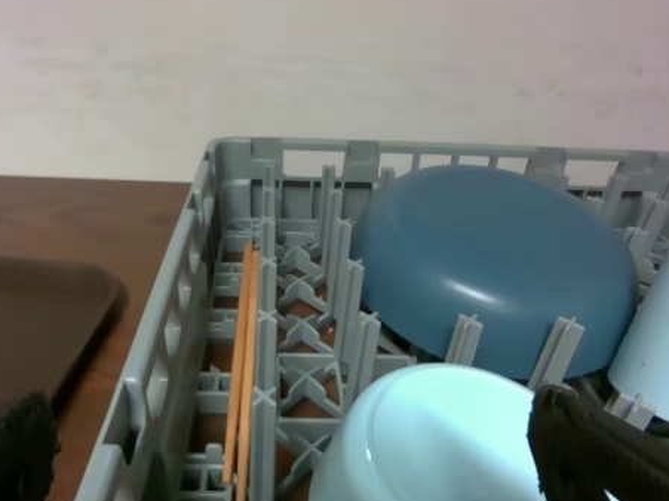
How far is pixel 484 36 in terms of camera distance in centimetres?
52.7

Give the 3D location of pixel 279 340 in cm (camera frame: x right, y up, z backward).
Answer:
(-4.1, -6.6, -35.1)

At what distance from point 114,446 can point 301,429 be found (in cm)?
13.7

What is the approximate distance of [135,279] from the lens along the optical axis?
16.07 inches

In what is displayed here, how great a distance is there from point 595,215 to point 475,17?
274 mm

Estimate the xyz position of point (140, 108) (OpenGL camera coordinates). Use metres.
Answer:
(-0.225, 0.164, -0.536)

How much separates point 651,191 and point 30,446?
1.810 ft

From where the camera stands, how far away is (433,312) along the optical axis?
29.0cm

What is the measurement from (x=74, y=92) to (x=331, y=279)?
387 mm

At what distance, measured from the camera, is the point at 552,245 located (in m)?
0.317

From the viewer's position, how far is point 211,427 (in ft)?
0.917

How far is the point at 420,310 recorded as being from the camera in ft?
0.967

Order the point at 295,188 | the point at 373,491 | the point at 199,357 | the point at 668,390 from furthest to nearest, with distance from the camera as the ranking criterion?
1. the point at 295,188
2. the point at 199,357
3. the point at 668,390
4. the point at 373,491

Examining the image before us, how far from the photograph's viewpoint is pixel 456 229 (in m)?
0.319

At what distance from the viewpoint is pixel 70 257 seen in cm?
42.7

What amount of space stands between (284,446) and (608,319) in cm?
19.8

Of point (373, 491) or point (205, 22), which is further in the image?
point (205, 22)

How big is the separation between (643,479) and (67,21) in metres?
0.594

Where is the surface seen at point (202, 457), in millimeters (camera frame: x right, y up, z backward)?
(-71, -110, -249)

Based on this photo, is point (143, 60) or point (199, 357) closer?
point (199, 357)

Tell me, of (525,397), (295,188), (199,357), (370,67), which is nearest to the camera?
(525,397)

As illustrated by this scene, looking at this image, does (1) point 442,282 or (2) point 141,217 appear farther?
(2) point 141,217

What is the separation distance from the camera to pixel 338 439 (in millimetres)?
192
